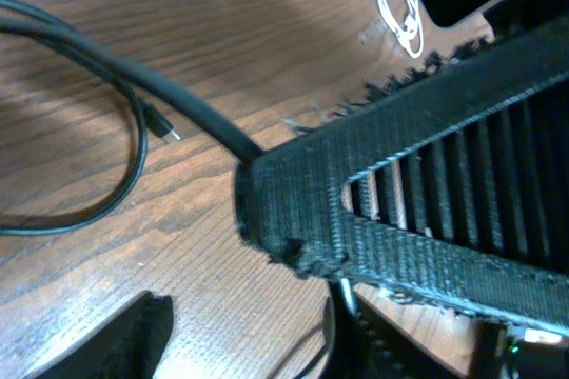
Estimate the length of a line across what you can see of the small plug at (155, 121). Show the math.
Actual size ≈ 2.5 cm
Endpoints: (143, 109), (175, 141)
Apparent size = √((175 - 143)² + (141 - 109)²) = 45 px
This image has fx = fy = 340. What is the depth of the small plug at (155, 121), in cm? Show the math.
Distance from the camera = focal length · actual size / apparent size = 340 · 2.5 / 45 = 18.9 cm
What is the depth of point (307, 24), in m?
0.311
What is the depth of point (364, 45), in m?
0.377
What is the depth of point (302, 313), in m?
0.246
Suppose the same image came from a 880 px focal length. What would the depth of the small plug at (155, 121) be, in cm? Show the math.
Distance from the camera = focal length · actual size / apparent size = 880 · 2.5 / 45 = 48.9 cm
